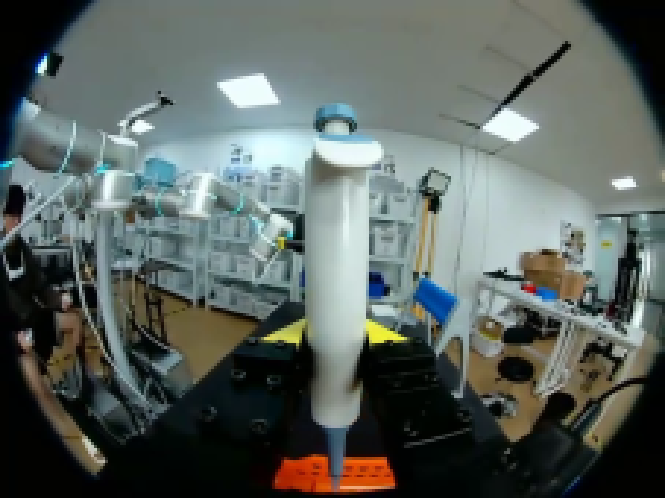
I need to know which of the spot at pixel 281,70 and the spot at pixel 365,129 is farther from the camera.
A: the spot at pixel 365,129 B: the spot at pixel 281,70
A: the spot at pixel 365,129
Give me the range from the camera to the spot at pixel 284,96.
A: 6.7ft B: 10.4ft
A: 6.7ft
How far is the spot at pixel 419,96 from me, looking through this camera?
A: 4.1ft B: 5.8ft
B: 5.8ft
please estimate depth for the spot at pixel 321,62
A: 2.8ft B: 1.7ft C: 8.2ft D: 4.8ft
D: 4.8ft
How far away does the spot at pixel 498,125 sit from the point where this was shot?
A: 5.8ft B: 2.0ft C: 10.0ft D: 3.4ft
A: 5.8ft
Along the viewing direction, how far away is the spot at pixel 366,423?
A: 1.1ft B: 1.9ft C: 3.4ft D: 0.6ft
A: 1.1ft
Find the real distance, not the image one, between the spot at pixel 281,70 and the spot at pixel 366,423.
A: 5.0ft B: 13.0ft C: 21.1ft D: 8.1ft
D: 8.1ft
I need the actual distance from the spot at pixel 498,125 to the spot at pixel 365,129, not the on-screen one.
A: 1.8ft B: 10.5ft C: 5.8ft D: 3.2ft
C: 5.8ft
